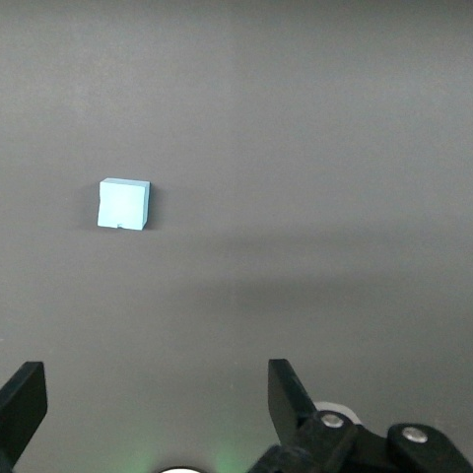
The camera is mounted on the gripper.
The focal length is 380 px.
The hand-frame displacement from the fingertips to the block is 6.8 cm left, 7.3 cm up and 34.9 cm forward.
